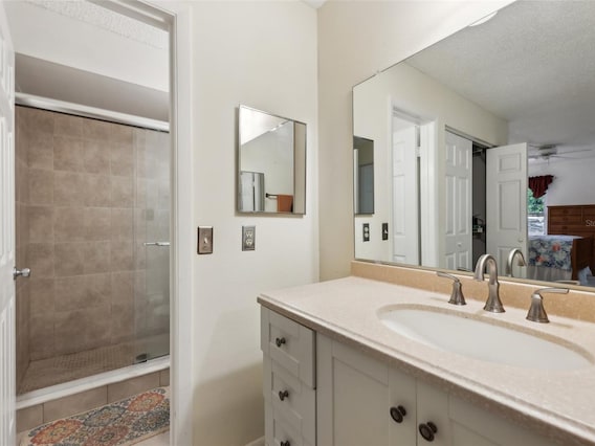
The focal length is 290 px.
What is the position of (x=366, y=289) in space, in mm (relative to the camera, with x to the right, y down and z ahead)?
(280, 274, 1213)

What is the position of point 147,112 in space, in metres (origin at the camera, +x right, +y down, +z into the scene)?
(-1.26, -0.92, 2.39)

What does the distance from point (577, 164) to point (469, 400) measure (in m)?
0.83

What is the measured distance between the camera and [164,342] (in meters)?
2.26

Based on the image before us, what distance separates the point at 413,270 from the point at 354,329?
59 centimetres

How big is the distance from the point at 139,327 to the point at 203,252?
1645 millimetres

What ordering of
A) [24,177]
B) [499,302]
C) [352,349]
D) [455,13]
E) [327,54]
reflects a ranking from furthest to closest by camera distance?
[24,177] → [327,54] → [455,13] → [499,302] → [352,349]

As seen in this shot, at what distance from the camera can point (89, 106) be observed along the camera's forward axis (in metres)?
2.24

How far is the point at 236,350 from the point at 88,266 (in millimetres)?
1844

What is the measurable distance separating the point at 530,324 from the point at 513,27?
0.92 meters

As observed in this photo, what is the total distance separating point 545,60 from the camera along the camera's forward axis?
0.92 metres

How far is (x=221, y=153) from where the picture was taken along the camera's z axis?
1.31 meters

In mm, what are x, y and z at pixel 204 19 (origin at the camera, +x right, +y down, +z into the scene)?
(-407, -888, 1259)

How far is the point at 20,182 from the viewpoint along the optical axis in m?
2.00

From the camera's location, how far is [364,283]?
1.33 meters

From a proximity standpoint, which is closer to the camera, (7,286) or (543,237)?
(543,237)

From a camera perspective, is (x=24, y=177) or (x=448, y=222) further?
(x=24, y=177)

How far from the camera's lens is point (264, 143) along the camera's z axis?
143 cm

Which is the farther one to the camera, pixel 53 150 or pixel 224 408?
pixel 53 150

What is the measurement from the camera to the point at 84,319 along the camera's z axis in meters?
2.38

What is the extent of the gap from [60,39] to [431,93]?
2017 millimetres

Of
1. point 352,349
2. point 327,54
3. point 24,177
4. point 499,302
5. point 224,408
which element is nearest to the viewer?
point 352,349

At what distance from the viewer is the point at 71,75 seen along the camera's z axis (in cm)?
180
